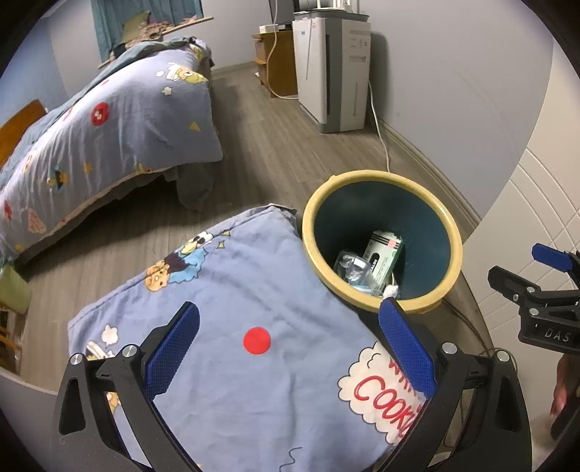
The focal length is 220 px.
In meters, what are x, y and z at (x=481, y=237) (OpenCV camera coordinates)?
(0.490, -0.005, 0.416)

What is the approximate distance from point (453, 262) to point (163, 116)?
72.5 centimetres

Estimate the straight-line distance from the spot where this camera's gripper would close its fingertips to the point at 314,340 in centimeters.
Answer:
15.6

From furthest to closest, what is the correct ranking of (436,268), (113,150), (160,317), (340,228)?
(113,150) → (340,228) → (436,268) → (160,317)

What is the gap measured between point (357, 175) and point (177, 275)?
0.35m

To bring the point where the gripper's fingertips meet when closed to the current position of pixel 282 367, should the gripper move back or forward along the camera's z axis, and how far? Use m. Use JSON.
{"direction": "forward", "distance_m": 0.110}

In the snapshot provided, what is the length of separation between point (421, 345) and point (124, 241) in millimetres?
921

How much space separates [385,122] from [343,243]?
0.76 m

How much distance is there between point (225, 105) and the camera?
4.401 feet

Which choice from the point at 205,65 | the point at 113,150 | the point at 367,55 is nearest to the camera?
the point at 113,150

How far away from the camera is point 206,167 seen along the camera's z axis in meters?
0.74

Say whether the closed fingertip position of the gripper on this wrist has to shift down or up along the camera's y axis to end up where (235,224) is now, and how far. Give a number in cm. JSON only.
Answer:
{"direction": "up", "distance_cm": 6.0}

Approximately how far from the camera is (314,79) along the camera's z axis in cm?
81.2

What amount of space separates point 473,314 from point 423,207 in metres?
0.39

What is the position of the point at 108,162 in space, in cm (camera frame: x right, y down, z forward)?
(-57.9, -24.6, 50.1)

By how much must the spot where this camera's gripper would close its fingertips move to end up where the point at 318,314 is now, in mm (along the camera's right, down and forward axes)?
(36, 59, 138)

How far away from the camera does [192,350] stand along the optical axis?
0.26m

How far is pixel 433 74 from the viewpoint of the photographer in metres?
0.48

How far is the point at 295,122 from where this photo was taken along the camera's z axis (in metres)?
1.06

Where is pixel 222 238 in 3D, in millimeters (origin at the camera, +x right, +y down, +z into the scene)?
(-109, -3, 346)

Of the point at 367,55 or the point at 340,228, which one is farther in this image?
the point at 367,55

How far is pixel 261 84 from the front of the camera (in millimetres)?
1567

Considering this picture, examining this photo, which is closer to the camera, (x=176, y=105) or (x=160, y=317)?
(x=160, y=317)

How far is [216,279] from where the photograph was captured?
313 mm

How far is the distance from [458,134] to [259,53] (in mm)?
1511

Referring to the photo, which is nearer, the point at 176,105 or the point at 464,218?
the point at 176,105

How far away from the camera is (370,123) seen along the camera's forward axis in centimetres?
96.0
